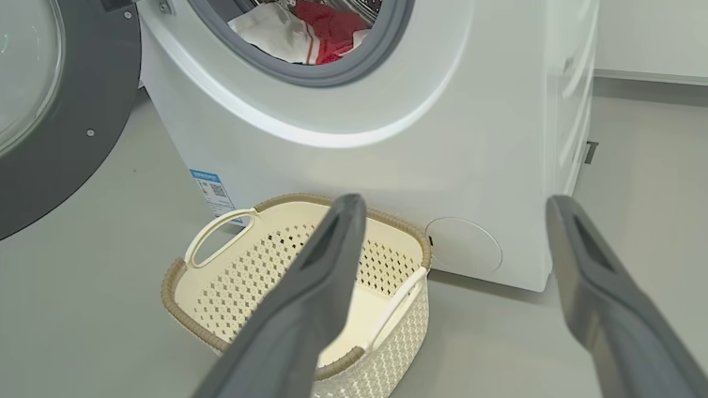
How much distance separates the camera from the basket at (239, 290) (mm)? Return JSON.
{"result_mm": 652}

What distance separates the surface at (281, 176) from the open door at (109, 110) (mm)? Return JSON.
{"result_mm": 215}

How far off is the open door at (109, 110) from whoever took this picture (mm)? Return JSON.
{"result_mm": 594}

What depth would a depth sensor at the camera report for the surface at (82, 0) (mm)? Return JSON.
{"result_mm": 545}

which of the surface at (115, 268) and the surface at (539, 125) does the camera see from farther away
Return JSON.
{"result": "surface at (115, 268)"}

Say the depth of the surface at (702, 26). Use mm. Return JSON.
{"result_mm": 779}

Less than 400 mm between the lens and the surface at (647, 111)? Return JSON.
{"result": false}

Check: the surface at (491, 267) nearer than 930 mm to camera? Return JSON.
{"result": true}

